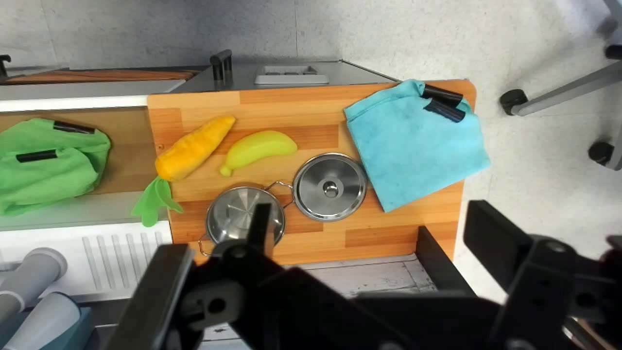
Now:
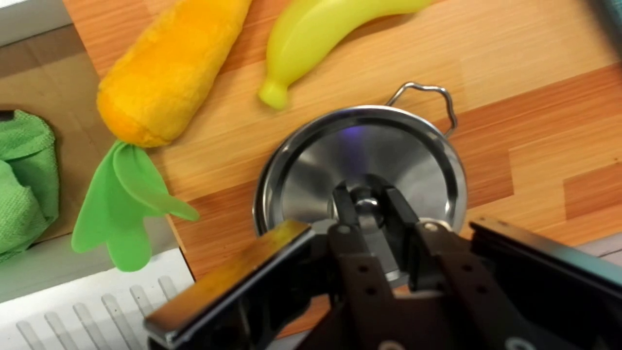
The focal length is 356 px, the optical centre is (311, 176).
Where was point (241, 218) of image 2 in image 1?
[200, 214]
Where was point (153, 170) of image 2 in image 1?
[168, 189]
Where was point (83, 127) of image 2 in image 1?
[127, 143]
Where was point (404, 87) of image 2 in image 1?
[282, 178]
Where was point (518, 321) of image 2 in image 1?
on the gripper
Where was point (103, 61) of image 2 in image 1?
[159, 140]
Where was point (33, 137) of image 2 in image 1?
[100, 144]
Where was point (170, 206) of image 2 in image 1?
[172, 205]
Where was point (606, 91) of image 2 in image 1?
[366, 198]
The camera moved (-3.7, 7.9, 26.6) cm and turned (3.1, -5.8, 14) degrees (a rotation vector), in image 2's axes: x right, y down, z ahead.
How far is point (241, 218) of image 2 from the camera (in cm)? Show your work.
Same point in image 1: (200, 214)
Lens distortion: small
Corrected for the turn = (200, 214) rotated by (-3.1, 5.8, -14) degrees = (252, 253)
Disparity in y = 253 − 218 = 35 px
Pixels from centre = 253 − 176 = 77 px
Depth = (focal length × move down − pixels from centre × move ahead) ÷ disparity = (356 × 7.9 − 77 × 26.6) ÷ 35 = (2812.4 − 2048.2) ÷ 35 = 764.2 ÷ 35 = 21.8 cm
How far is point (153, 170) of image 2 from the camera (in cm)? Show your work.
Same point in image 1: (168, 189)
Lens distortion: small
Corrected for the turn = (168, 189) rotated by (-3.1, 5.8, -14) degrees = (217, 236)
Disparity in y = 236 − 170 = 66 px
Pixels from centre = 236 − 176 = 60 px
Depth = (focal length × move down − pixels from centre × move ahead) ÷ disparity = (356 × 7.9 − 60 × 26.6) ÷ 66 = (2812.4 − 1596) ÷ 66 = 1216.4 ÷ 66 = 18.4 cm
